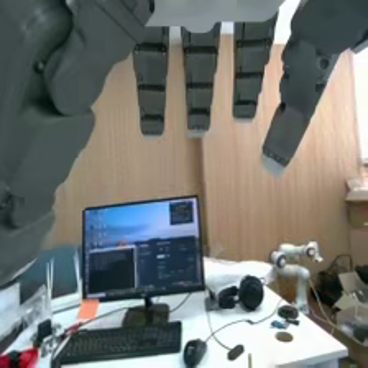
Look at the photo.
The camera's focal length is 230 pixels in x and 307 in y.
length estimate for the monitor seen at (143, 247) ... 0.533 m
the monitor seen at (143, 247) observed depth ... 1.015 m
